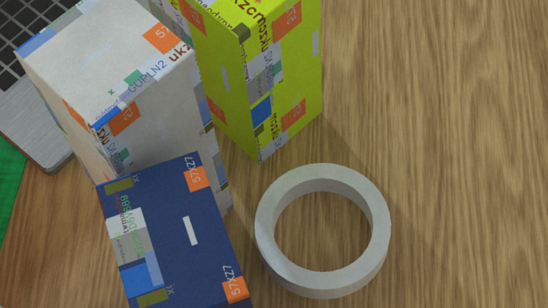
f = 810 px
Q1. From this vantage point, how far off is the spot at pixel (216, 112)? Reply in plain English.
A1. From the lens, the spot at pixel (216, 112) is about 654 mm away.

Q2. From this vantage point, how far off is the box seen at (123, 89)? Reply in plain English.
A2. From the lens, the box seen at (123, 89) is about 442 mm away.

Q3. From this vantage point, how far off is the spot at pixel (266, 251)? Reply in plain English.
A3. From the lens, the spot at pixel (266, 251) is about 600 mm away.

